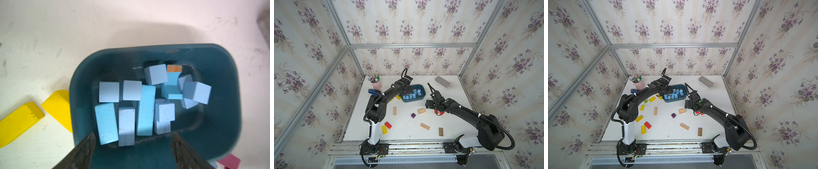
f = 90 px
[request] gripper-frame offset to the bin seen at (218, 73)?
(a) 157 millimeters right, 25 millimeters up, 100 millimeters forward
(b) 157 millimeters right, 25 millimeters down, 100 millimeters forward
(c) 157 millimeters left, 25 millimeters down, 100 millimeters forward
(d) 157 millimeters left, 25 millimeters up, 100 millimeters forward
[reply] (a)
